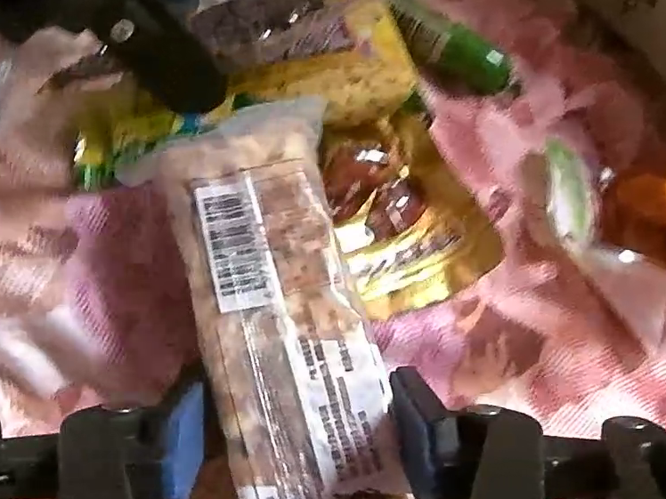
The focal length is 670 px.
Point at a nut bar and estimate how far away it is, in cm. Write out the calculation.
Pixel: (269, 250)
Edges: (205, 362), (365, 323)
Size in pixels = √((365 - 205)² + (362 - 323)²) = 165 px
Physical size ≈ 3.2 cm
Distance = focal length · physical size / size in pixels = 670 · 3.2 / 165 = 13.0 cm
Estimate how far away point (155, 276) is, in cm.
17.8
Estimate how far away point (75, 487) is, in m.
0.07
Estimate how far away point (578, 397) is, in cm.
18.3
